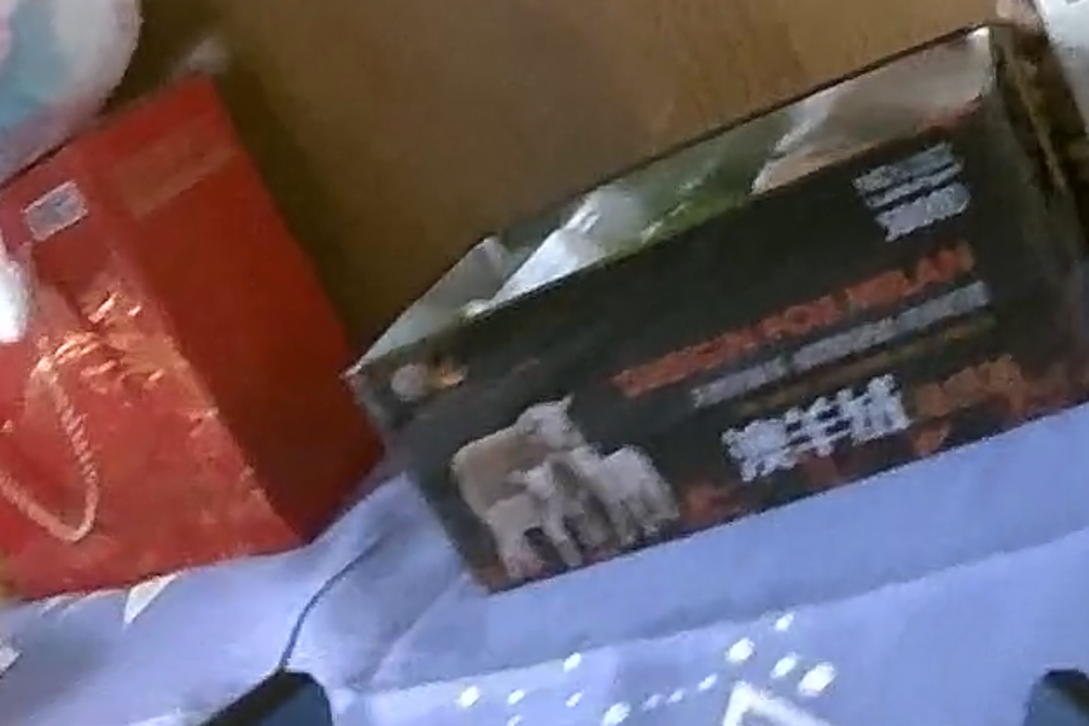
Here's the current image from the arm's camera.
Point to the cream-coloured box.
not in the image

width of the open black cardboard snack box at 733,382? No need to be exact. Say it as you would aloud.
twenty centimetres

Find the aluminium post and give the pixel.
not in frame

